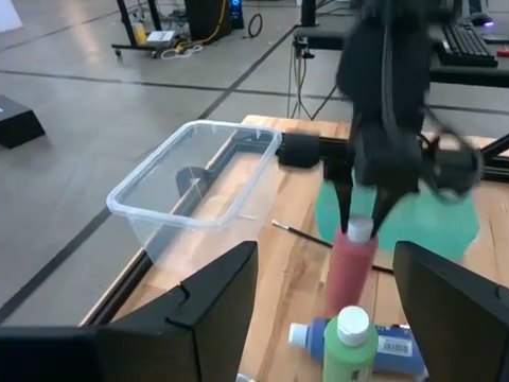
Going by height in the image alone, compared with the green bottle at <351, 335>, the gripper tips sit higher.
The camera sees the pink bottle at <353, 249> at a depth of 14.7 inches.
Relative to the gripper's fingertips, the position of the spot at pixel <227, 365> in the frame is lower.
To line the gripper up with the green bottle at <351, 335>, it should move 1.4 inches right and 6.1 inches down.
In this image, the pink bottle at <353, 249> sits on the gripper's right.
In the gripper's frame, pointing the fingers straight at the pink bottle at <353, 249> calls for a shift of 2.0 inches right and 5.0 inches down.
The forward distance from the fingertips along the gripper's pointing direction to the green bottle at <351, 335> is 5.3 inches.
